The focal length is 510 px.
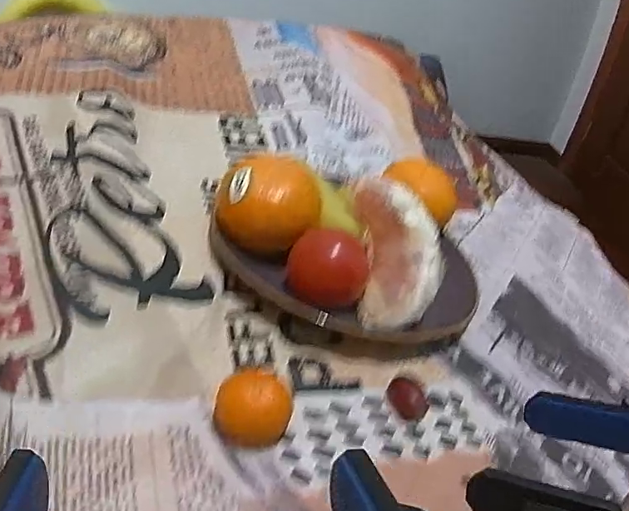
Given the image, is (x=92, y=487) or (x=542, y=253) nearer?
(x=92, y=487)

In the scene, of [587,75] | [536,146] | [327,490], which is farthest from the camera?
[536,146]

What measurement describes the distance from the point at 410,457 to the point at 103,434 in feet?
0.514

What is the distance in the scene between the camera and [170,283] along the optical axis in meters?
0.301

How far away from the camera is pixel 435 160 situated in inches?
20.81

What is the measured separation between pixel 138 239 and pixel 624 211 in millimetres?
2174

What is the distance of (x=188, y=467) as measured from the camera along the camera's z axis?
0.702ft

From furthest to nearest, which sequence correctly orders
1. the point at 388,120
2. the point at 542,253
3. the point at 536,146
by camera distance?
1. the point at 536,146
2. the point at 388,120
3. the point at 542,253

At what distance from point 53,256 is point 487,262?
328 millimetres

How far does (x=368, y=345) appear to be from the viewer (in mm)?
307

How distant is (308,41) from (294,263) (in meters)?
0.448

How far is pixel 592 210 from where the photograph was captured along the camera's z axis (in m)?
2.026

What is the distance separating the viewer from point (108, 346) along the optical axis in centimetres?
25.5

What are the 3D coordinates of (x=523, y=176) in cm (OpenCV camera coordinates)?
(90.2, -35.2, 204.5)

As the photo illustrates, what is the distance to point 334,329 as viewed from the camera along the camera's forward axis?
1.016 ft

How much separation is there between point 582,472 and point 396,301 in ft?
0.545

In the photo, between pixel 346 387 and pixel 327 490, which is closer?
pixel 327 490

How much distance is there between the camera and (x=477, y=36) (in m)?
1.701

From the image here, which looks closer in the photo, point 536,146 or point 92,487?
point 92,487

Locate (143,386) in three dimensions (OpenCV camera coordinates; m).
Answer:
(-0.086, 0.067, 0.245)

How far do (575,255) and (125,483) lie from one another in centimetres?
45.8

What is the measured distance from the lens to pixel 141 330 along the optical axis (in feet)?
0.880

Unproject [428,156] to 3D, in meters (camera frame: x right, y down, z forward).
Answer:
(0.122, -0.105, 0.526)
